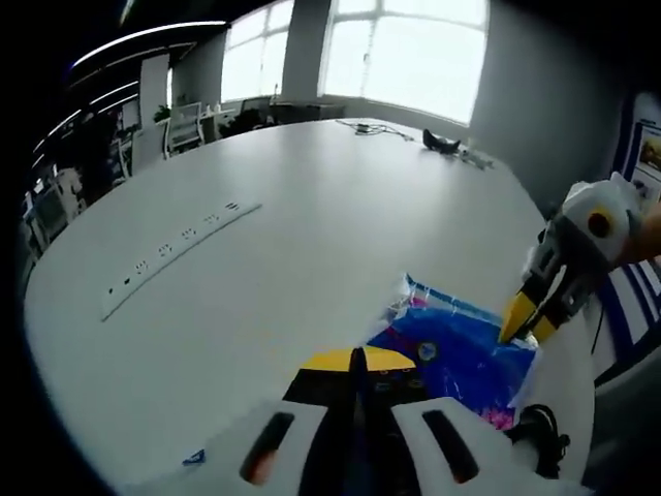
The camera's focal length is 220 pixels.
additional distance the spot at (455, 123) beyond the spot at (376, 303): 139.5 cm
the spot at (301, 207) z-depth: 31.4 cm
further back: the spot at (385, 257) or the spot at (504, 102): the spot at (504, 102)
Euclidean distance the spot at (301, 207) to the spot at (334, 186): 9.5 cm
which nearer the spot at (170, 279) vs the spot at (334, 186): the spot at (170, 279)
